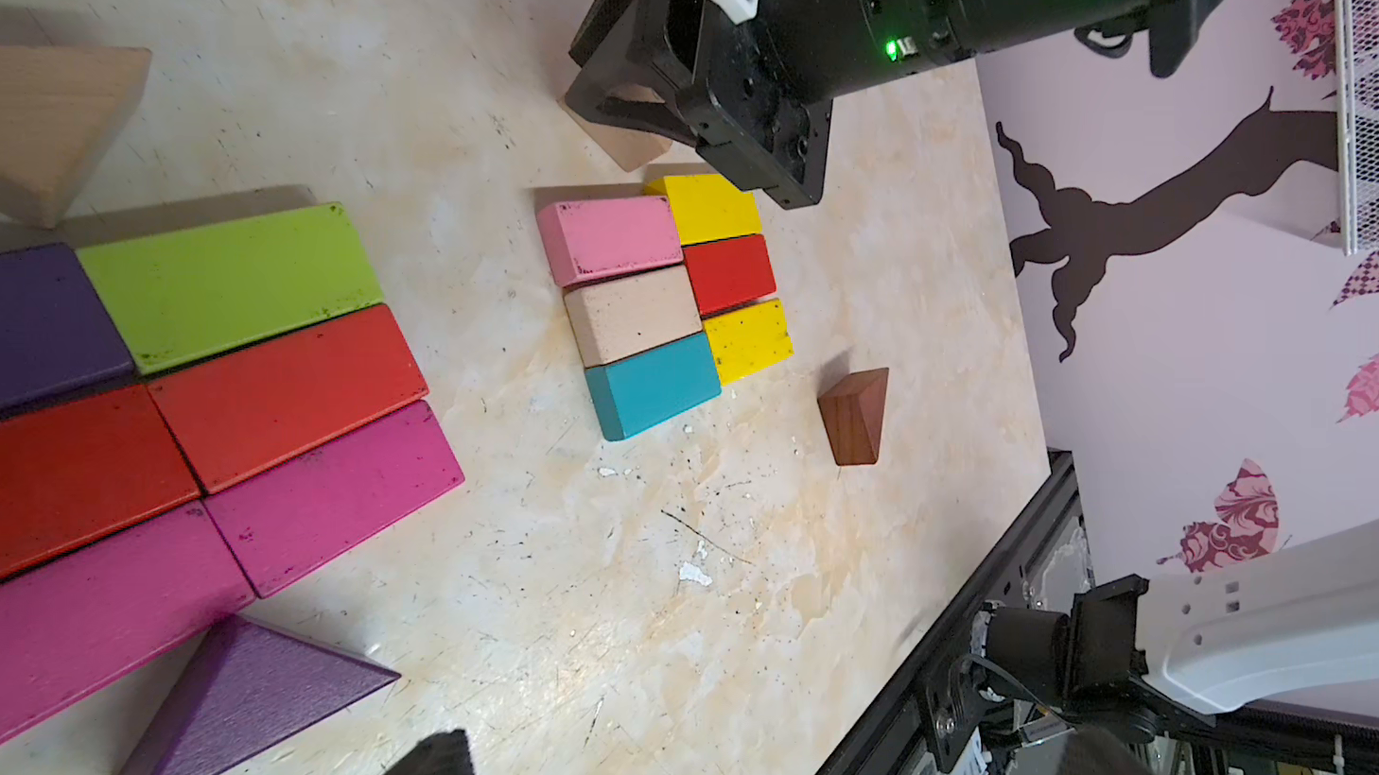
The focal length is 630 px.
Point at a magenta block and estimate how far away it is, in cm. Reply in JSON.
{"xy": [325, 500], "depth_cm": 17.9}
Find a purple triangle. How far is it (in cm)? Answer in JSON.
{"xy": [269, 681], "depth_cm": 15.4}
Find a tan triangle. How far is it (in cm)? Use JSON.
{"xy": [54, 91], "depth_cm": 13.5}
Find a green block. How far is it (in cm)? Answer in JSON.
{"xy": [199, 291], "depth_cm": 16.2}
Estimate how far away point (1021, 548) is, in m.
0.607
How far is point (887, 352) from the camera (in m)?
0.456
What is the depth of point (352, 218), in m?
0.203
